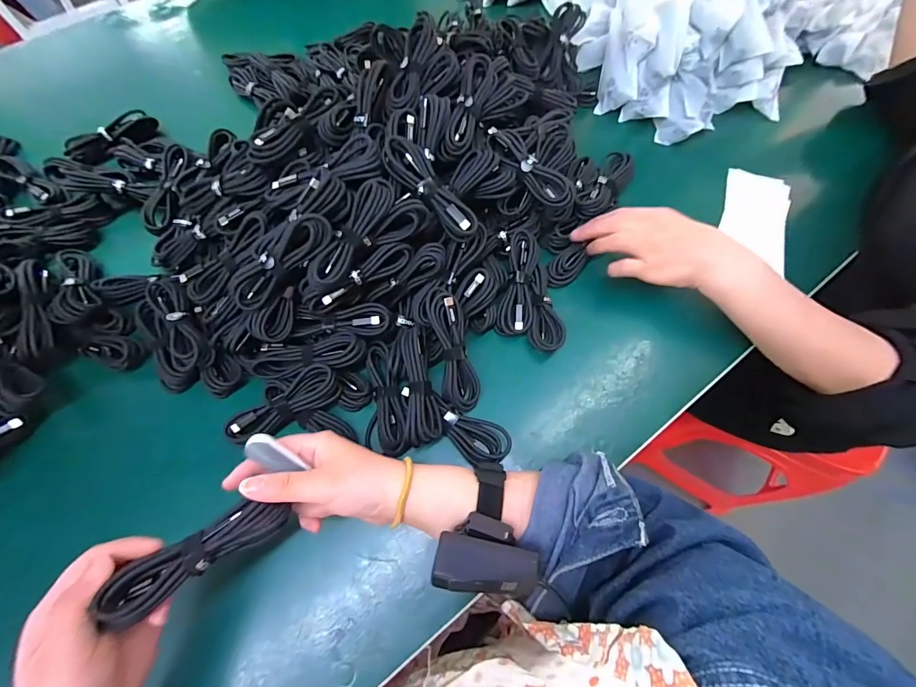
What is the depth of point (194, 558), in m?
0.244
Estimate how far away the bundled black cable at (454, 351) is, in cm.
38.7
